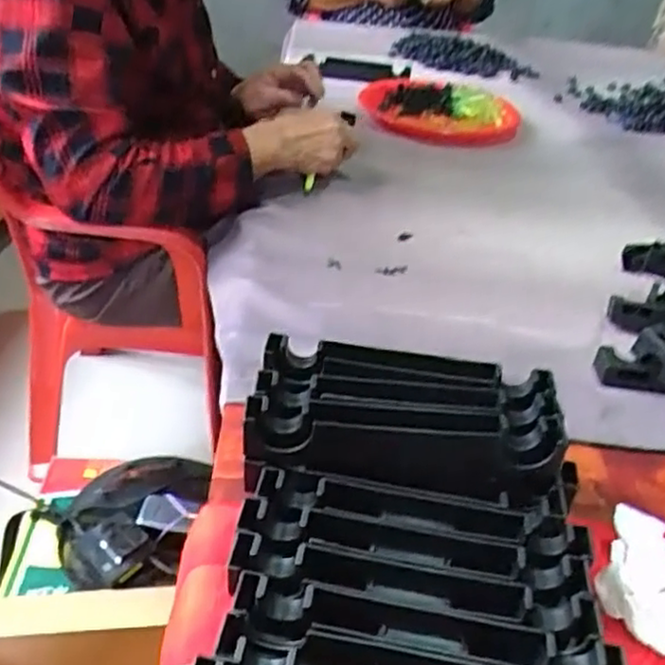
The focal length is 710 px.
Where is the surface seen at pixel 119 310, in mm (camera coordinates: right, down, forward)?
(-286, -30, 950)

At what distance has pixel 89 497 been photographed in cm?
100.3

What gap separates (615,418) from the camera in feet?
1.901

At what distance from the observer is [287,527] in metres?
0.412

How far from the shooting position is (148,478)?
3.336ft

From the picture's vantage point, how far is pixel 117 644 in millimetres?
764

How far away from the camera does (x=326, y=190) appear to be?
2.908 feet

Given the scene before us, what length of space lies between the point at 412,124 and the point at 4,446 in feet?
2.858

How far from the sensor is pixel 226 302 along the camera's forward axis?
710 mm

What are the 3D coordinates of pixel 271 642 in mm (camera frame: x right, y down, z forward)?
(-31, 159, 361)

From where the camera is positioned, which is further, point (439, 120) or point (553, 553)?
point (439, 120)

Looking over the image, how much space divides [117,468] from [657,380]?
2.462 ft

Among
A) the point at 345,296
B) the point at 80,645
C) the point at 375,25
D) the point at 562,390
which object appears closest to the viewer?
the point at 562,390

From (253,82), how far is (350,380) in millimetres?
685

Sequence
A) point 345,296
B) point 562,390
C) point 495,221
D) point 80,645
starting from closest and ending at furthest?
point 562,390 < point 345,296 < point 80,645 < point 495,221

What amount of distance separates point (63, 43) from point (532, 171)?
0.603 metres

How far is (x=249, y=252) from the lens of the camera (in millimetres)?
756

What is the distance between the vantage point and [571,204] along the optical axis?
891mm

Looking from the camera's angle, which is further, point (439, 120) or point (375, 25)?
point (375, 25)

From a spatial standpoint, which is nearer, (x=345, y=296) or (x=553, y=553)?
(x=553, y=553)

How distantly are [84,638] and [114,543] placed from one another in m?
0.158

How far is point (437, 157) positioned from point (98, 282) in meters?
0.496

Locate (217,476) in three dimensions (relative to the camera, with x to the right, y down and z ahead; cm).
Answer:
(-8.2, 10.3, 50.1)
